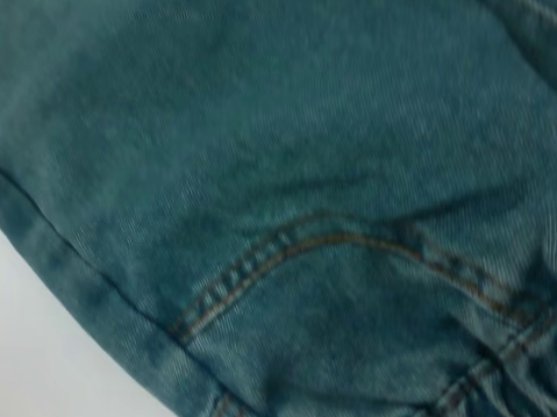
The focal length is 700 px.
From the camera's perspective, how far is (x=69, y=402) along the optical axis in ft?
0.819

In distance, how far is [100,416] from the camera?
0.806 feet

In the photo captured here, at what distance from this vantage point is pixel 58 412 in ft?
0.820

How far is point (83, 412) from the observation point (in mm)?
247

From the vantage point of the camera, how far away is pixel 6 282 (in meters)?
0.267

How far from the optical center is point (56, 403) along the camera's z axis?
25.1cm

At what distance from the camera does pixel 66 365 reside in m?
0.253
